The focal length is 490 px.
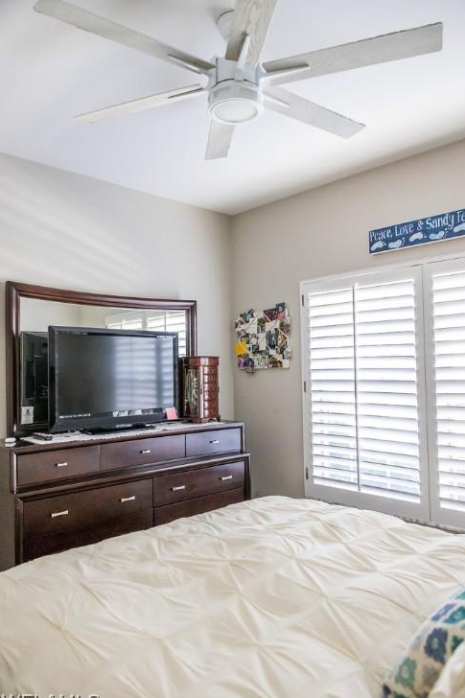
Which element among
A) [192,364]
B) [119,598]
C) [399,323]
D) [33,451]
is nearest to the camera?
[119,598]

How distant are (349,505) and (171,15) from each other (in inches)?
118

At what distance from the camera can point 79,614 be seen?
133 centimetres

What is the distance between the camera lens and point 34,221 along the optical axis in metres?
3.22

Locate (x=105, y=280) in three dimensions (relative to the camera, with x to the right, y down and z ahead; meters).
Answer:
(-0.92, -0.50, 3.58)

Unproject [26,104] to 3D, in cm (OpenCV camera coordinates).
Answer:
(-106, -125, 253)

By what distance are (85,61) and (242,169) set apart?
4.71ft

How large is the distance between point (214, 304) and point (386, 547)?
285cm

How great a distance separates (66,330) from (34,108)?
1.24 m

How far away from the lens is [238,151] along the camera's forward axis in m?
3.13

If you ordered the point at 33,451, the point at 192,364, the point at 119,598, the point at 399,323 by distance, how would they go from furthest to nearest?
the point at 192,364, the point at 399,323, the point at 33,451, the point at 119,598

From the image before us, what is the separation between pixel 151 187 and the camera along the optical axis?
147 inches

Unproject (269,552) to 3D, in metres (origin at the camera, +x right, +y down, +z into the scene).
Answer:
(0.13, 0.71, 1.70)

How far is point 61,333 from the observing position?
9.98 ft

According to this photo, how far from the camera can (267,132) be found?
288 cm

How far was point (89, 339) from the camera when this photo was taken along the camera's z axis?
3.17m

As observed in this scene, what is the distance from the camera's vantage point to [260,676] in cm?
108

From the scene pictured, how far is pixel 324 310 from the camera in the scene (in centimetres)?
365

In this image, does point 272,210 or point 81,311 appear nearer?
point 81,311

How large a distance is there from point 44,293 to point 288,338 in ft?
6.05

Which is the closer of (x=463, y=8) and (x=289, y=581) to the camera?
(x=289, y=581)

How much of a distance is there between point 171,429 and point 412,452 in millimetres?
1574

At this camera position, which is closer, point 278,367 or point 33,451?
point 33,451
